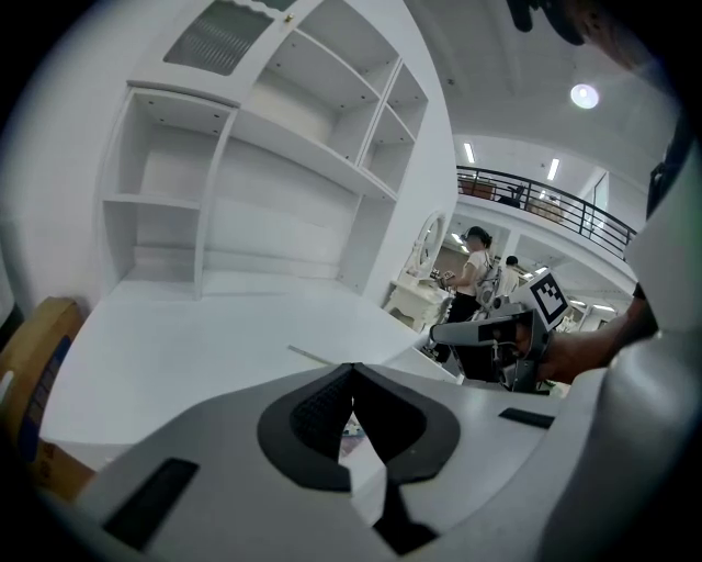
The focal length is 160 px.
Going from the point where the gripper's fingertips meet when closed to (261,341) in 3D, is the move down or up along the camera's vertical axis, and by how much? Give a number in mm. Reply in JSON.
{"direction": "down", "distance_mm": 82}

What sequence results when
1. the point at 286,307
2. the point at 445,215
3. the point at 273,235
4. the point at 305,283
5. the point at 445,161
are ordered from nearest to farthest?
the point at 286,307, the point at 273,235, the point at 305,283, the point at 445,161, the point at 445,215

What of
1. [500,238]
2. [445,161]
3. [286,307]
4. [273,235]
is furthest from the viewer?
[500,238]

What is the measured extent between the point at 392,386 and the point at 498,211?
4543 millimetres

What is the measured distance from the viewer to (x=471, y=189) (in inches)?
131.55

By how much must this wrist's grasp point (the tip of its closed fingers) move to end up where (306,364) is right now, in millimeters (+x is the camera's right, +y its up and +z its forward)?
(-101, -124, 219)

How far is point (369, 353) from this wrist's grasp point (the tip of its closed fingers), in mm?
359

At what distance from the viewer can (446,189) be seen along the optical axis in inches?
63.20

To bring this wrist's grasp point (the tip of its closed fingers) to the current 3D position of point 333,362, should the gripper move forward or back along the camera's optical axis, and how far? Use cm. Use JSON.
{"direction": "forward", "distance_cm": 25.3}

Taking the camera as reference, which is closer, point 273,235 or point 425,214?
point 273,235

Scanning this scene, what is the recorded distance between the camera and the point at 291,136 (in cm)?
37.1

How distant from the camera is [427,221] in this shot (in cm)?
156.7

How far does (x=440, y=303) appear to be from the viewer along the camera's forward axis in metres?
1.496

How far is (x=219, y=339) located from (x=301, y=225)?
23.35 inches

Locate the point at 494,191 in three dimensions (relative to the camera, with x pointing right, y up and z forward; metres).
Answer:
(3.518, 2.227, 3.000)

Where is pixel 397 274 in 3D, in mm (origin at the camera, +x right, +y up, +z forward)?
(466, 74, 1594)

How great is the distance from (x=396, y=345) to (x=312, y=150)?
0.698 m

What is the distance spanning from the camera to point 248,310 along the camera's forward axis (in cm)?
42.6

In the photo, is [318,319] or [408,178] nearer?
[318,319]

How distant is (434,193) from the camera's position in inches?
57.20

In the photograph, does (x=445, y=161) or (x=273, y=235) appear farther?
(x=445, y=161)

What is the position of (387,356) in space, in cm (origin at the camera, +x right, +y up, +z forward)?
(10.8, -21.3, 45.0)

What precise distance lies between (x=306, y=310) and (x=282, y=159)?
600 mm

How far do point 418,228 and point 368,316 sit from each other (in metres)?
1.220

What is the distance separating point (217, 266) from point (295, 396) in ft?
2.310

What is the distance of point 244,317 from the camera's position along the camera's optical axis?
0.392 metres

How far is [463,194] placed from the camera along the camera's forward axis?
3298mm
